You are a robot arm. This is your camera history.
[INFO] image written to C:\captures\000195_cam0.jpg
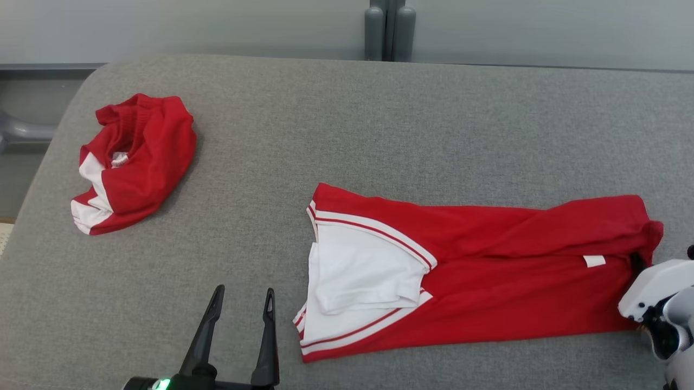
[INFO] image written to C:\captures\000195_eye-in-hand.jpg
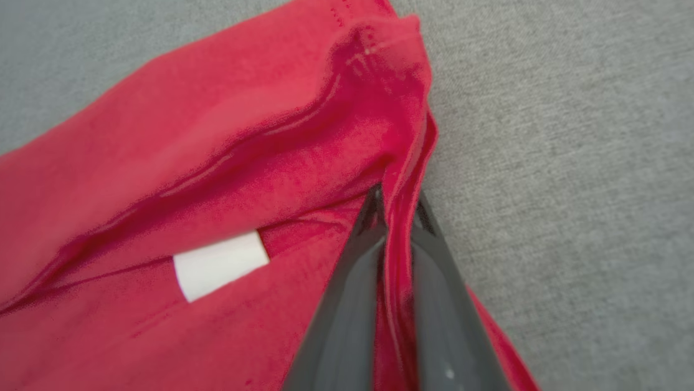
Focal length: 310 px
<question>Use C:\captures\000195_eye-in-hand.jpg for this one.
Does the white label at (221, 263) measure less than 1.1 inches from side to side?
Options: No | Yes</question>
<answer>Yes</answer>
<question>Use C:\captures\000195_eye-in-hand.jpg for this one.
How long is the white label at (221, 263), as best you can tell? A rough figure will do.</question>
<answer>1 inch.</answer>
